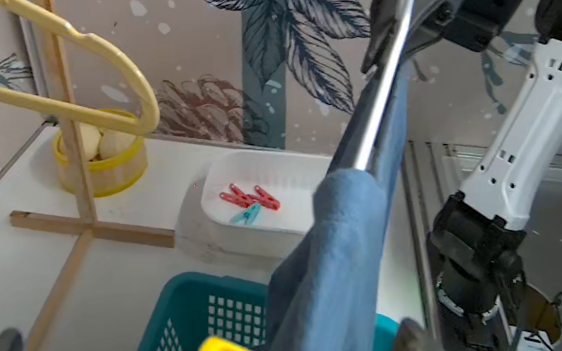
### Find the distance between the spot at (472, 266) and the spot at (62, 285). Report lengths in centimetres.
52 cm

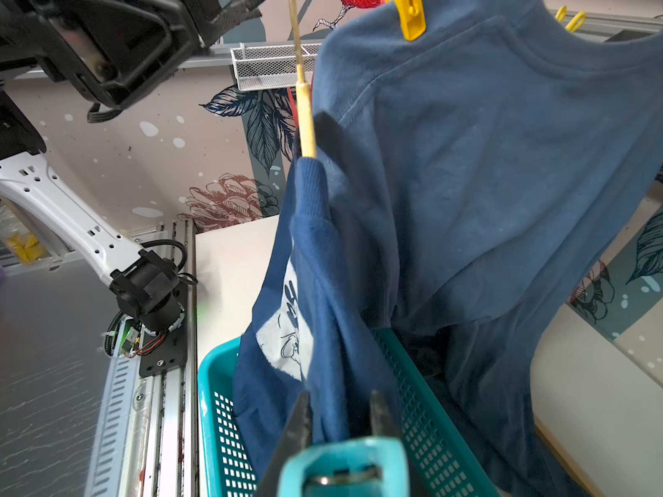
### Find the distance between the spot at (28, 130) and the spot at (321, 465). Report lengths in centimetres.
55 cm

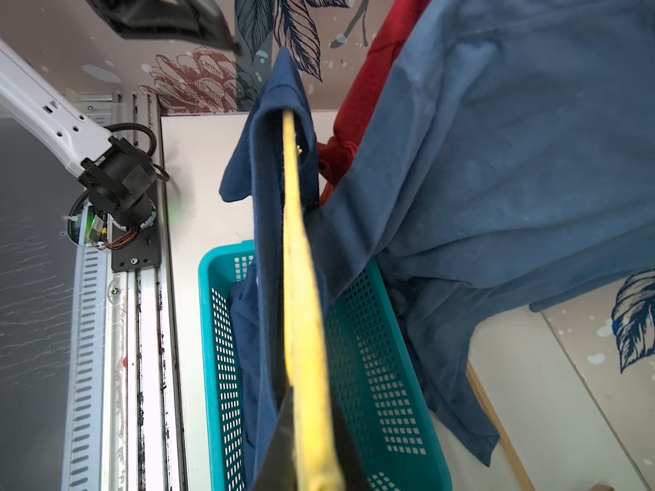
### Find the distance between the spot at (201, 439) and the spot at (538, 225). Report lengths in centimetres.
49 cm

